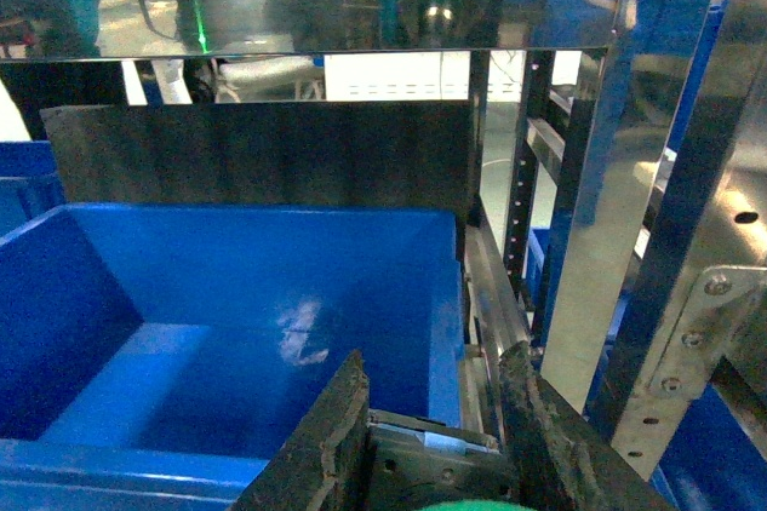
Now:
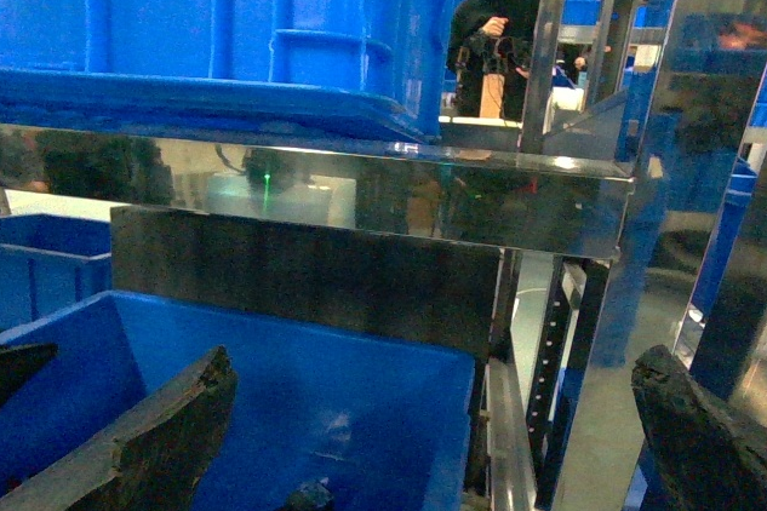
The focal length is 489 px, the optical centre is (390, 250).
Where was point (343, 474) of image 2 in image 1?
[340, 341]
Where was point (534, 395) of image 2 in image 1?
[508, 255]
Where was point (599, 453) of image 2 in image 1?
[595, 255]
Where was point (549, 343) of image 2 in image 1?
[518, 203]
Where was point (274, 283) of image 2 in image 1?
[240, 170]
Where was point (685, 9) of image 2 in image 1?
out of view
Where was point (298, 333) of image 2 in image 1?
[274, 217]
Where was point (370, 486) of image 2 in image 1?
[369, 350]
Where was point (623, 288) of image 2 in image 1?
[617, 79]
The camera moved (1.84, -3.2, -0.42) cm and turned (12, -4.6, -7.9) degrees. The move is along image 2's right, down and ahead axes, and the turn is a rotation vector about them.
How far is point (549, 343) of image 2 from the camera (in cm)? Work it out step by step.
Same point in image 1: (518, 203)
Lens distortion: small
Without the rotation = (518, 203) rotated by (-12, 4.6, 7.9) degrees = (560, 327)
Disparity in y = 327 - 343 = -16 px
Pixels from centre = 327 - 250 = 77 px
Depth = (focal length * move down - pixels from centre * move ahead) / disparity = (489 * (-3.2) - 77 * (-0.42)) / (-16) = (-1564.8 - (-32.34)) / (-16) = -1532.46 / (-16) = 95.8 cm
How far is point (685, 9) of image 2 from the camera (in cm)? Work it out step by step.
Same point in image 1: out of view, so can't triangulate
Depth ~ 18.0 cm
